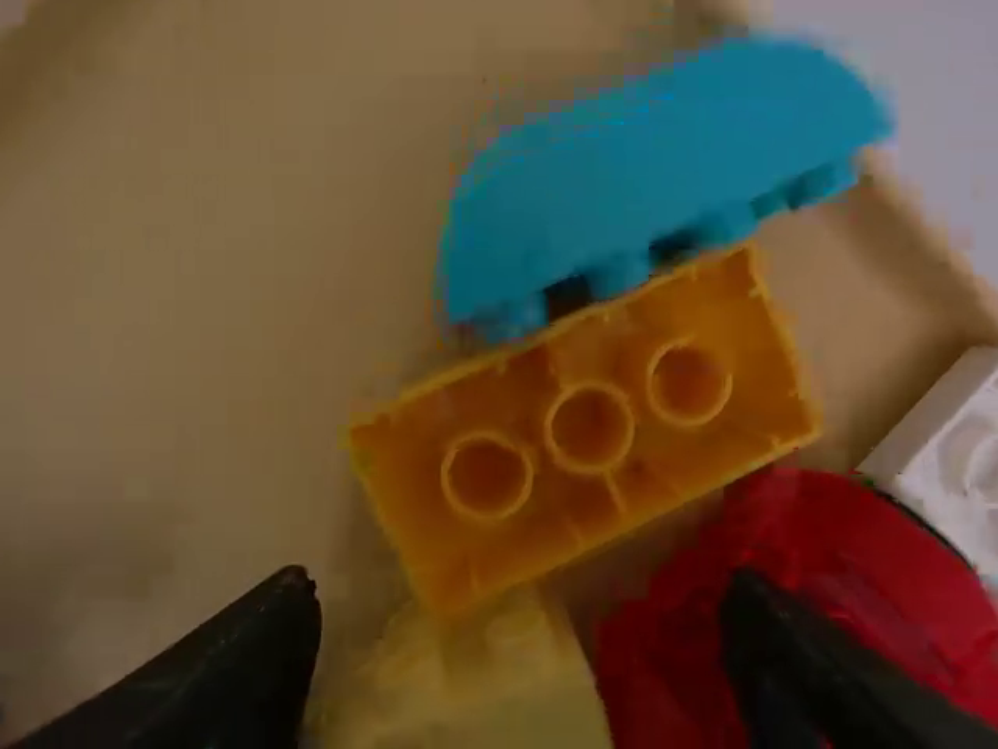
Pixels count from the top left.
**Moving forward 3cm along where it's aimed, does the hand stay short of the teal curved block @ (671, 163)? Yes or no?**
No.

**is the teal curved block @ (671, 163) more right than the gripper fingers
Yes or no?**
Yes.

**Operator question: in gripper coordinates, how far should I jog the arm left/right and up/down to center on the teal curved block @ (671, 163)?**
2.1cm to the right, 6.3cm up.

